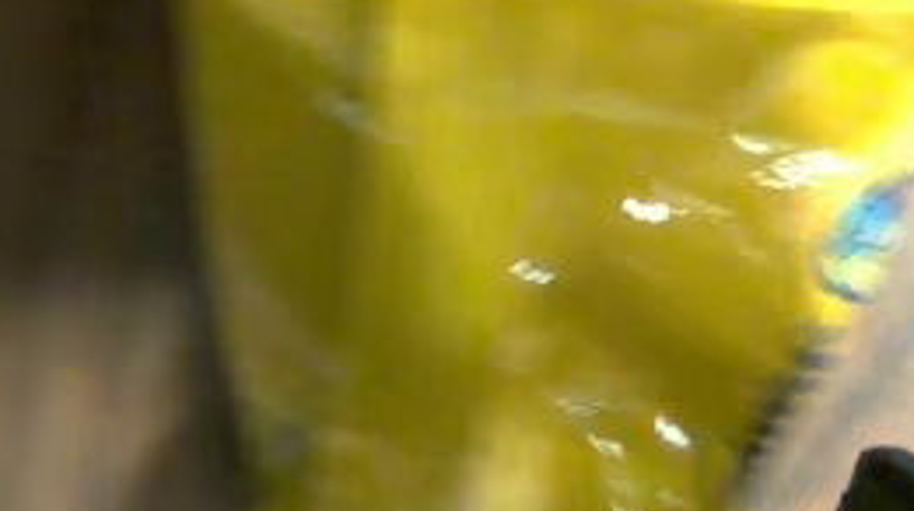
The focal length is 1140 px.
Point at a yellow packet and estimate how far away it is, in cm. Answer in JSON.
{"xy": [576, 54], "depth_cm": 9.2}
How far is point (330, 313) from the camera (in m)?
0.107
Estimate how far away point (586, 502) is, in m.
0.111
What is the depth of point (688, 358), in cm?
10.2
